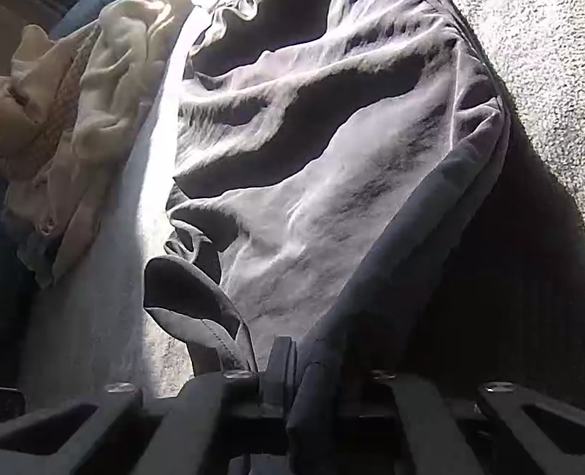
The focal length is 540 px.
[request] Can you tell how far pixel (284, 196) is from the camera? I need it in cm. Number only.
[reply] 34.4
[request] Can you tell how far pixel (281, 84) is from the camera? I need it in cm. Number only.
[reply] 34.3
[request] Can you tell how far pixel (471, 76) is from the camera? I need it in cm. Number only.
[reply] 22.3
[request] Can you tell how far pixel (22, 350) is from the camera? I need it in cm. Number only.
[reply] 89.3
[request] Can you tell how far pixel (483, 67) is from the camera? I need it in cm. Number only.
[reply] 22.4
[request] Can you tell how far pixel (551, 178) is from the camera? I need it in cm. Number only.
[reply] 19.4
